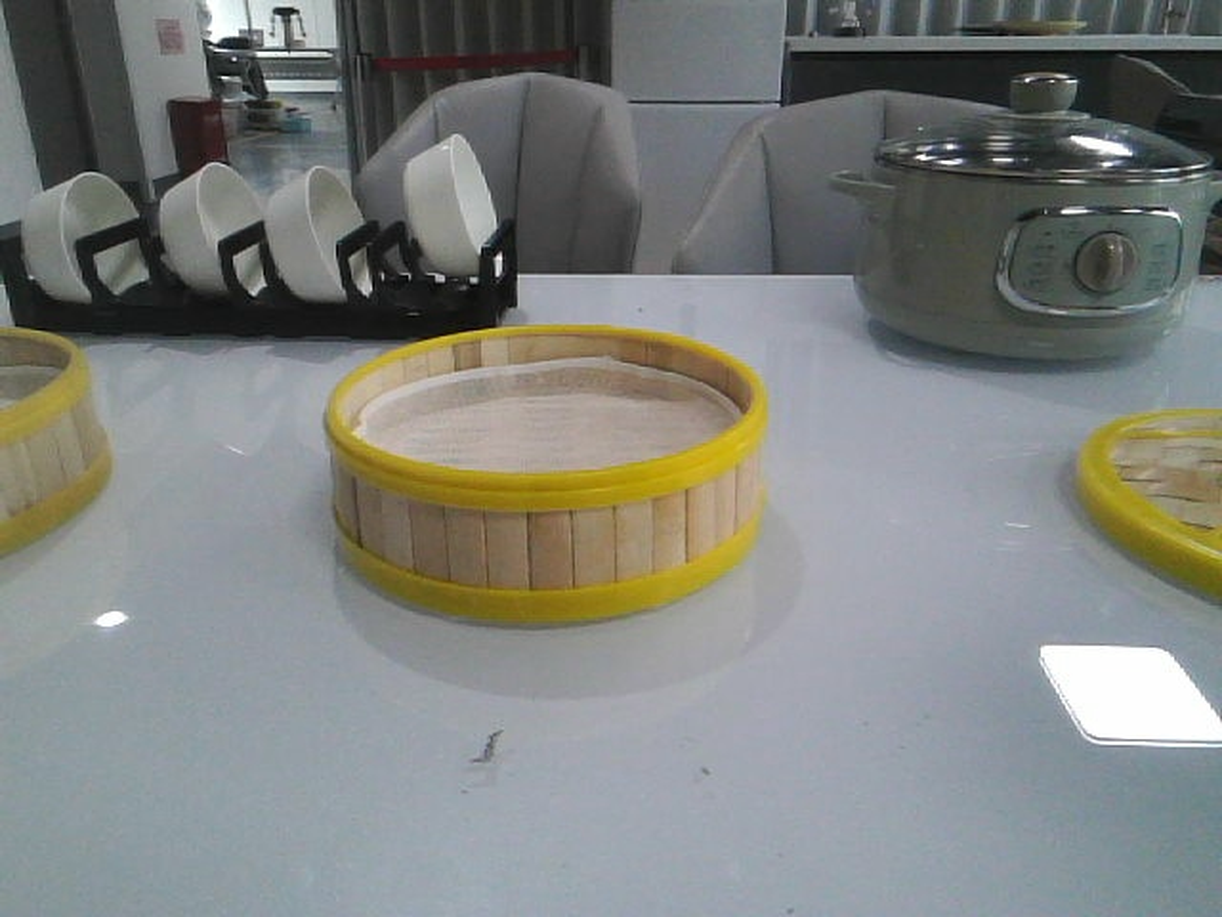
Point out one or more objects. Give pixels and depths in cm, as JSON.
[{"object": "yellow woven bamboo steamer lid", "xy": [1154, 480], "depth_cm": 47.1}, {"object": "black dish rack", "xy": [377, 300], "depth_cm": 75.7}, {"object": "white steamer liner paper", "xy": [541, 415], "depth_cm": 54.6}, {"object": "glass pot lid", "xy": [1043, 130], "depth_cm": 69.8}, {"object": "green electric cooking pot", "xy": [1091, 264], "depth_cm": 62.4}]
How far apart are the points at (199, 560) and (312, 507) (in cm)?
6.6
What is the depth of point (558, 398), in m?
0.57
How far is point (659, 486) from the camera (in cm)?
39.2
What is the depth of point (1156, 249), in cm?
63.3
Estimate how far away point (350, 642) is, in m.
0.40
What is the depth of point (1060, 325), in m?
0.65
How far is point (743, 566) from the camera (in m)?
0.45
